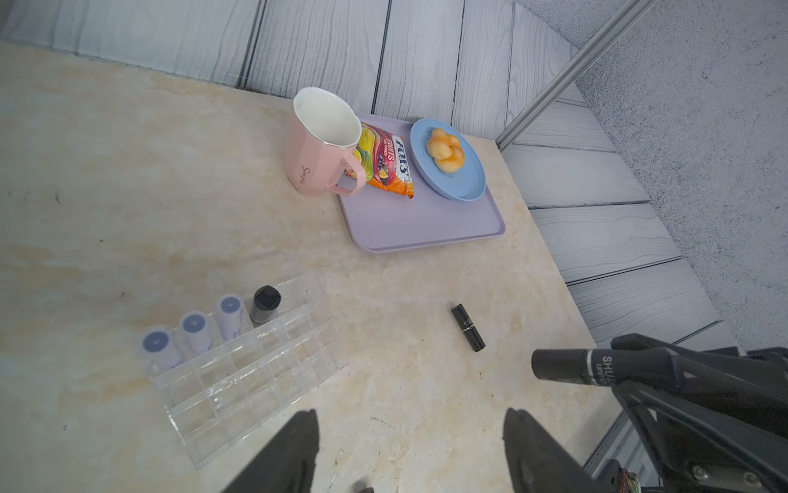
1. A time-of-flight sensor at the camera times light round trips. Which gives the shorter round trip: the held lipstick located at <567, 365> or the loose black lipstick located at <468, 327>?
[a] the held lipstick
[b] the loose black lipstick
[a]
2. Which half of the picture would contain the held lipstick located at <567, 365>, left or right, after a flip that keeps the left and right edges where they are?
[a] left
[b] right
[b]
